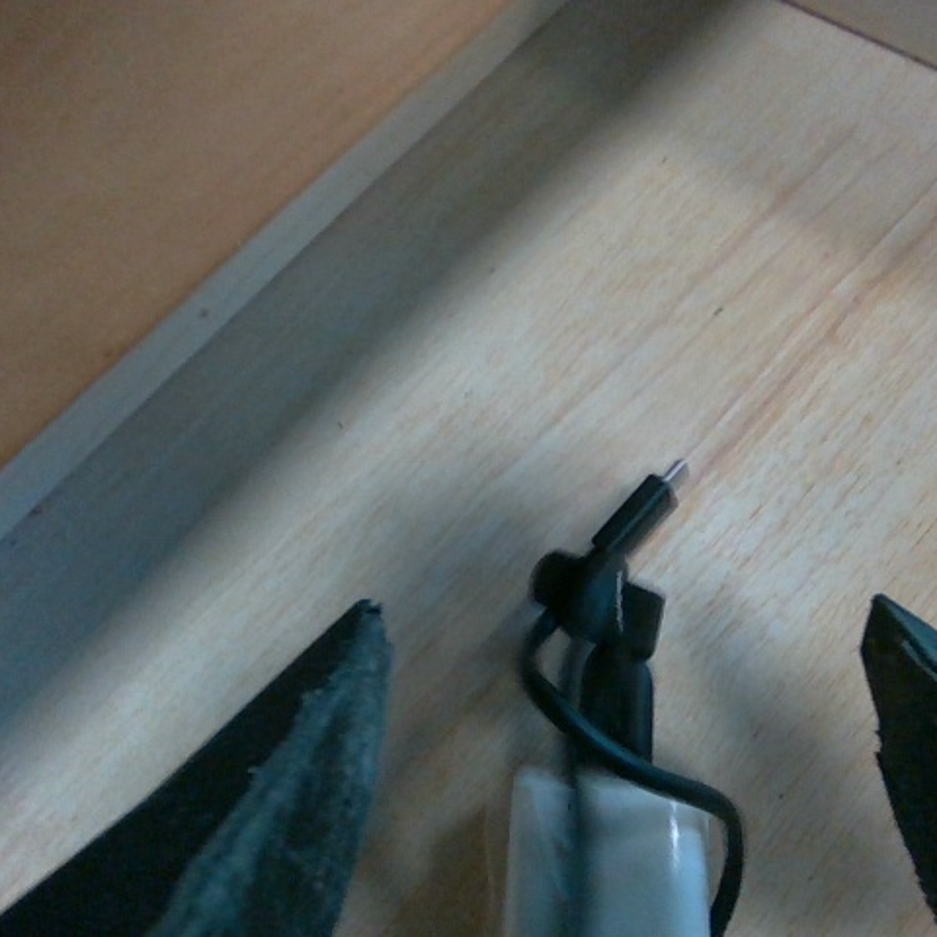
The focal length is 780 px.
Is 4 inches more than the distance from the fingertips to the charger at (596, 857)? Return a boolean.
True
